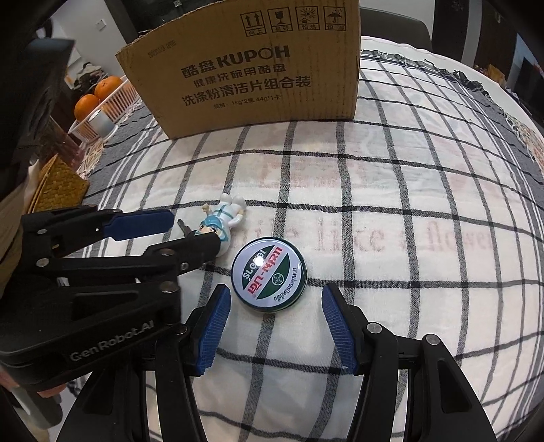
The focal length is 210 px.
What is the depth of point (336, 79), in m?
0.149
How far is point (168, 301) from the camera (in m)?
0.062
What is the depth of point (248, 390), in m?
0.114
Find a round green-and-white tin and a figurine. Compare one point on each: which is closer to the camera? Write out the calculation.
Round green-and-white tin: at (269, 274), depth ≈ 12.7 cm
Figurine: at (226, 221), depth ≈ 15.0 cm
Comparison: 12.7 < 15.0
Closer: round green-and-white tin
